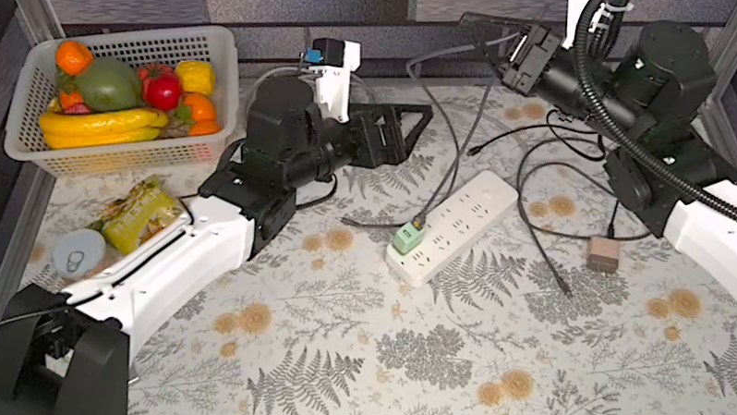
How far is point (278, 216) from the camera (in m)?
0.652
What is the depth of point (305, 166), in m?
0.706
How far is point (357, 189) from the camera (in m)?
1.090
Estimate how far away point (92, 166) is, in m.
1.066
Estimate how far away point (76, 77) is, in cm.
110.2
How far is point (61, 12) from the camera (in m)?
1.152
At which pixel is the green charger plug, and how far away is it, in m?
(405, 238), 0.941 m
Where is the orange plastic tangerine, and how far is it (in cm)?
(73, 57), 110.9 cm
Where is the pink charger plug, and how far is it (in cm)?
(603, 252), 98.7 cm
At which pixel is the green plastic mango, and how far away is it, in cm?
(107, 83), 109.7 cm
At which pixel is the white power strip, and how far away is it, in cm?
(489, 194), 105.5 cm
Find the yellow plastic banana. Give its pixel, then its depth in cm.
(62, 128), 103.8 cm
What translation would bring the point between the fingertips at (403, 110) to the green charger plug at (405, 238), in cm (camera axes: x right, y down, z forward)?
1.2, 17.4, 12.3
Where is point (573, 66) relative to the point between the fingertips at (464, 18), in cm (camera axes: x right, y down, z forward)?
9.2, 5.4, -5.6
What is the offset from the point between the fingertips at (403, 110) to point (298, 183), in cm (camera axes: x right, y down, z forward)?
-11.7, 8.3, -10.9
